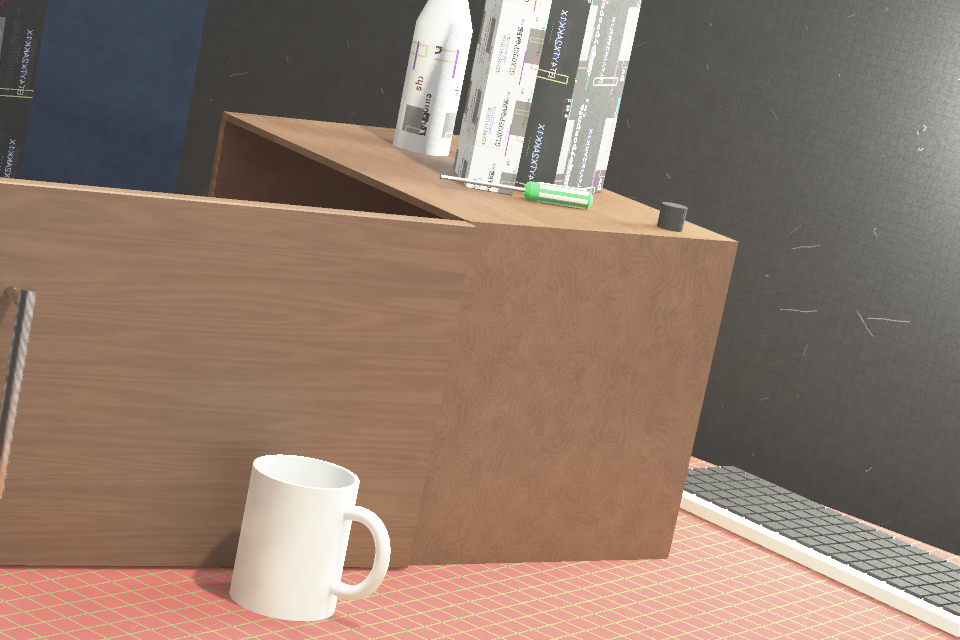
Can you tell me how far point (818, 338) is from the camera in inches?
89.47

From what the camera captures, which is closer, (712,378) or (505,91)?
(505,91)

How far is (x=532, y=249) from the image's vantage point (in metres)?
1.761

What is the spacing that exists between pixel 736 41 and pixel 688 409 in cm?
54.2

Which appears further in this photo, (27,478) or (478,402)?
(478,402)

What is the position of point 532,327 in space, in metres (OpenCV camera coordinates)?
(0.038, 0.005, 1.781)

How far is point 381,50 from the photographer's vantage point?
2571mm

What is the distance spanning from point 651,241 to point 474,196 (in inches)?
5.44

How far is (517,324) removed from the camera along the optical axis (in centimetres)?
177.3

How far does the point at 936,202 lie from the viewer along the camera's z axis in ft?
7.196

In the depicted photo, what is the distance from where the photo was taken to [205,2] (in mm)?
3378

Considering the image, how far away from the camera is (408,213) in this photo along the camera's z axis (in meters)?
2.140

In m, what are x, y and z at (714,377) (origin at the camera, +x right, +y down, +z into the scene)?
(0.226, 0.055, 2.343)

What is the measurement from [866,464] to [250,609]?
813mm

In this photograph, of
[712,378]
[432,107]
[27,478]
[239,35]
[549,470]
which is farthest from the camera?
[239,35]

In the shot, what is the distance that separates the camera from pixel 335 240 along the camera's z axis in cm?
165.9

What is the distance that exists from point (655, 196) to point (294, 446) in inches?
30.58
